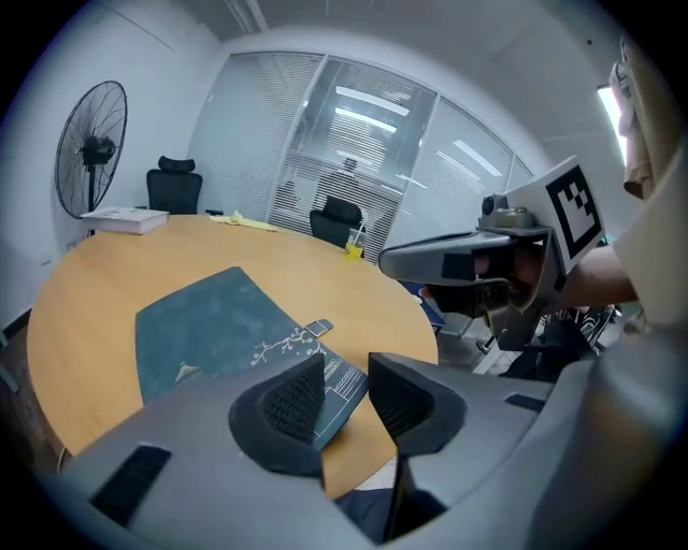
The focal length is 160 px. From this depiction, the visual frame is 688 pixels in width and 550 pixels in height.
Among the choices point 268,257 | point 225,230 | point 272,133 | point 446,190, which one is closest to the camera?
point 268,257

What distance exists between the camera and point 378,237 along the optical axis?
142.7cm

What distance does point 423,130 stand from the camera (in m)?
1.07

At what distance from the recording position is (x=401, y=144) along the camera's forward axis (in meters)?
1.13

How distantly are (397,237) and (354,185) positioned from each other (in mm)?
591

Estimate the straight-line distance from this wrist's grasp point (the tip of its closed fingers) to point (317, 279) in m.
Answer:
0.28

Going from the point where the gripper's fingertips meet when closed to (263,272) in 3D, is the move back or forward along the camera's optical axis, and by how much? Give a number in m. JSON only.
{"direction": "forward", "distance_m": 0.218}

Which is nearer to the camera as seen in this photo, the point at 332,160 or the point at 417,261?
the point at 417,261

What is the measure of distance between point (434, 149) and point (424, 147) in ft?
0.35

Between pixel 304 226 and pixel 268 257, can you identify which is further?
pixel 304 226

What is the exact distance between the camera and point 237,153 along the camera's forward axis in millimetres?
1081

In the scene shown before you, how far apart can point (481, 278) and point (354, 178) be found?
1396mm

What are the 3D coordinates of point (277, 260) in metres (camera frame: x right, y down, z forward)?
(-0.177, -0.035, 0.414)

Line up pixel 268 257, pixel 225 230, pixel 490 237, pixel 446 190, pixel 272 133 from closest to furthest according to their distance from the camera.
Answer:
pixel 490 237 < pixel 268 257 < pixel 225 230 < pixel 272 133 < pixel 446 190

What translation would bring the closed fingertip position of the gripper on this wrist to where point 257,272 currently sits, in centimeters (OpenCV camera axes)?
(-19.1, -5.6, 20.8)

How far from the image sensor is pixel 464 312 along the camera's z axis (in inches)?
5.86

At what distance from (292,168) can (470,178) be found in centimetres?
163.5

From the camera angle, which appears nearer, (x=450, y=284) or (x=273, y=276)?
(x=450, y=284)

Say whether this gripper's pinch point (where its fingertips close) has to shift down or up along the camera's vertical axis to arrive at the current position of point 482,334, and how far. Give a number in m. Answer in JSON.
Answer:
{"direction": "down", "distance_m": 0.815}

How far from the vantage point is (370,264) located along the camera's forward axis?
72.5 cm

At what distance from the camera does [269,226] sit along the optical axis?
0.74m

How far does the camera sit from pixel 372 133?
1.10 meters

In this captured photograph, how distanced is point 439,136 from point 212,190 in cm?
213.5

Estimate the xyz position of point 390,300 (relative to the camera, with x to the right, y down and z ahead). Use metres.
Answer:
(0.123, 0.071, 0.417)

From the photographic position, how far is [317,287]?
0.35 m

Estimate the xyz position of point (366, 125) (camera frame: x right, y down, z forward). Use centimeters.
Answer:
(18.2, -125.3, 107.4)

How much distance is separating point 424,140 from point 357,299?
1573mm
